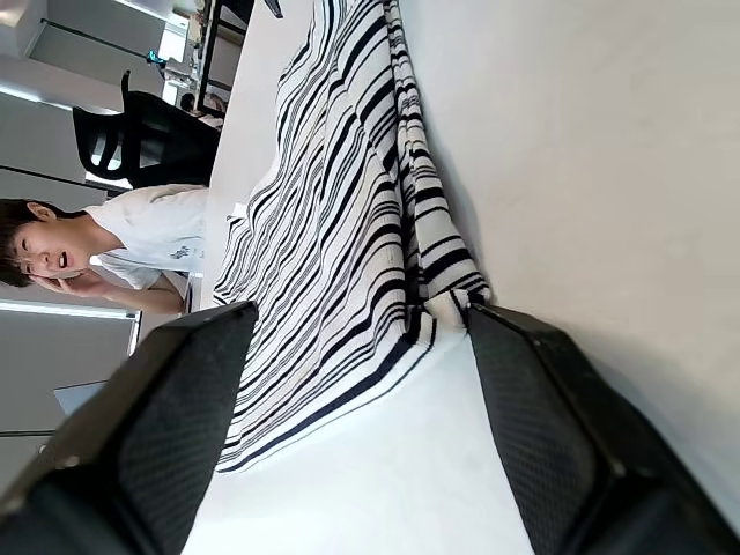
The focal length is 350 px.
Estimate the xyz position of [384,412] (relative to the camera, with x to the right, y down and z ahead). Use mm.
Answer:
(4, 43, 129)

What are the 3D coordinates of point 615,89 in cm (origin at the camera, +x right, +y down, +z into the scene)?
(5.6, -4.8, 8.1)

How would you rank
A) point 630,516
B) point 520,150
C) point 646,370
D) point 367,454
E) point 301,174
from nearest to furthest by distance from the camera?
1. point 630,516
2. point 646,370
3. point 520,150
4. point 367,454
5. point 301,174

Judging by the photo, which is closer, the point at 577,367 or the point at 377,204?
the point at 577,367

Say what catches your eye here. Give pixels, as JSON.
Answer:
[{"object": "chair", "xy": [139, 133]}]

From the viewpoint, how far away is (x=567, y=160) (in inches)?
3.46

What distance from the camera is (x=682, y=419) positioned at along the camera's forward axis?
0.064m

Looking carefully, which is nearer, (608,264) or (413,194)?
(608,264)

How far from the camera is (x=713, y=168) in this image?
64mm

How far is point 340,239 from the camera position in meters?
0.165

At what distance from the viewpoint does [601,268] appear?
7.8 centimetres

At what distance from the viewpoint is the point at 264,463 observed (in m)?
0.226

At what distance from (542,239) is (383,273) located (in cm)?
5.0

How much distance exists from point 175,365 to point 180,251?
100.8 centimetres

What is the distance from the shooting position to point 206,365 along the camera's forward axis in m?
0.073

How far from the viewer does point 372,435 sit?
0.438 feet

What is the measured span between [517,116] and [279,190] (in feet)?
0.713

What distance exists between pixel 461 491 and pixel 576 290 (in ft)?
0.205
